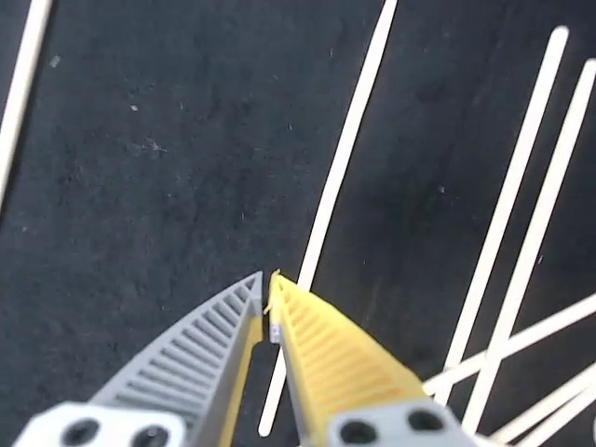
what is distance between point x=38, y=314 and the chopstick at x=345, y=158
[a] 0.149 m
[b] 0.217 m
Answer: a
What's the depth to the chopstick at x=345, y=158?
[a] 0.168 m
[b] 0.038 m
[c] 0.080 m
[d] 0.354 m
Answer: a
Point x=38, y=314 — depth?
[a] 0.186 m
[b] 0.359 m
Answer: a
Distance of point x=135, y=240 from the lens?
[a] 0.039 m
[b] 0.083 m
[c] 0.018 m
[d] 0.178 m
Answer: d
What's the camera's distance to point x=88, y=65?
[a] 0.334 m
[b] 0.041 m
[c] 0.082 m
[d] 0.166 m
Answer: d
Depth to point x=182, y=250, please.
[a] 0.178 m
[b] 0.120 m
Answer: a
